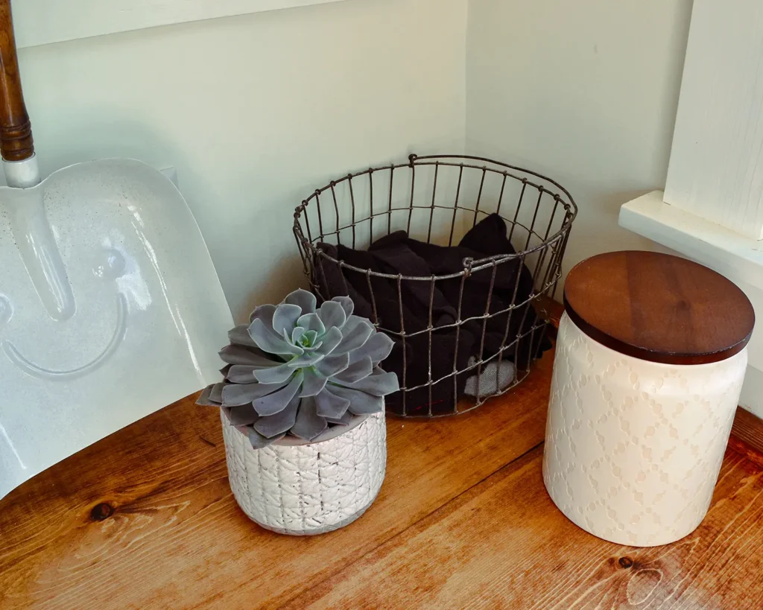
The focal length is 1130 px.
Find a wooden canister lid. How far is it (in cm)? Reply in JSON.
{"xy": [659, 307], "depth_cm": 72.7}
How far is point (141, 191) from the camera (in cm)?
82.4
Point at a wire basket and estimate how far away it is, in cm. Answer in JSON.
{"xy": [454, 283], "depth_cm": 89.1}
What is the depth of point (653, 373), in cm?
70.2
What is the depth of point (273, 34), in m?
0.856
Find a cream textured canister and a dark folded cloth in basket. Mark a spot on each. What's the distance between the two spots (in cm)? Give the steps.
Cream textured canister: at (644, 395), depth ~ 70.3 cm
Dark folded cloth in basket: at (439, 308), depth ~ 84.0 cm
Offset across the image ~ 13.2 cm
Depth offset = 84.0 - 70.3 = 13.7 cm
Straight-line distance = sqrt(offset across the image**2 + depth offset**2) = sqrt(13.2**2 + 13.7**2) = 19.0 cm
